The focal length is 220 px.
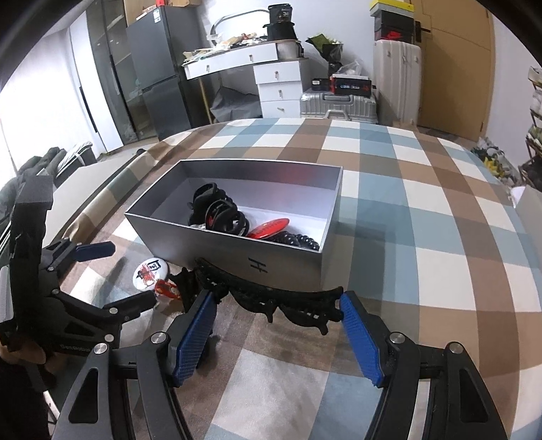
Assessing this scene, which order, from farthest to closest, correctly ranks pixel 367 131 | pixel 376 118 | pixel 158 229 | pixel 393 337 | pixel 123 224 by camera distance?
pixel 376 118 → pixel 367 131 → pixel 123 224 → pixel 158 229 → pixel 393 337

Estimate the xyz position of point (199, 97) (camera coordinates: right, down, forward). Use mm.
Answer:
(-677, -1170, 1757)

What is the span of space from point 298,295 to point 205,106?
209.8cm

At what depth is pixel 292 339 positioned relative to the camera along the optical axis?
5.45 inches

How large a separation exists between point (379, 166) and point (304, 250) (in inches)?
9.70

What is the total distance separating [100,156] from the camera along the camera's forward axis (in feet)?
8.18

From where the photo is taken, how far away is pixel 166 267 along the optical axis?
200 millimetres

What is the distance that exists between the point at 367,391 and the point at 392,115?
1.58 meters

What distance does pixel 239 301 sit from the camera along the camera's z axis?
11.7 cm

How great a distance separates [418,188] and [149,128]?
2642mm

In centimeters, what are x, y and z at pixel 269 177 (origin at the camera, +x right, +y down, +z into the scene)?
(-0.1, -4.1, 21.0)

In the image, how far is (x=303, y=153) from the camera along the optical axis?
344 mm

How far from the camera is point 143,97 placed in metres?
1.66

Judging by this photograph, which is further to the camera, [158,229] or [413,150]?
[413,150]

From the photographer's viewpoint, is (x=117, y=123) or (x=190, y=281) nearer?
(x=190, y=281)

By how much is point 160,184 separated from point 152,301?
0.12 meters

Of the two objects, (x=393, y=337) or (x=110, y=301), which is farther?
(x=110, y=301)

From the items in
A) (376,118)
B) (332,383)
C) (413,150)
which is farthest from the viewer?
(376,118)

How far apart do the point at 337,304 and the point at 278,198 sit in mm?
130

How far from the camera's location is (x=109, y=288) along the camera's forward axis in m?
0.19

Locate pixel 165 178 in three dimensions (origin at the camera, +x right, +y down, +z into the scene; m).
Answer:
(-0.117, -0.048, 0.220)

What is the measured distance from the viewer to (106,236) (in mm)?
265

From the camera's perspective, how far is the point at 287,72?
129.2 centimetres
